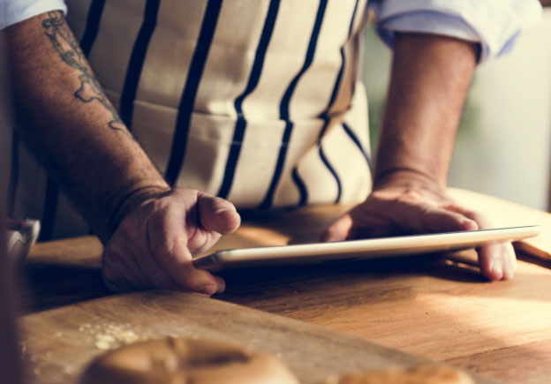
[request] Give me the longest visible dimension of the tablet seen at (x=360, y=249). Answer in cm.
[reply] 23 cm.
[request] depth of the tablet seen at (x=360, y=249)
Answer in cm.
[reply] 64 cm.
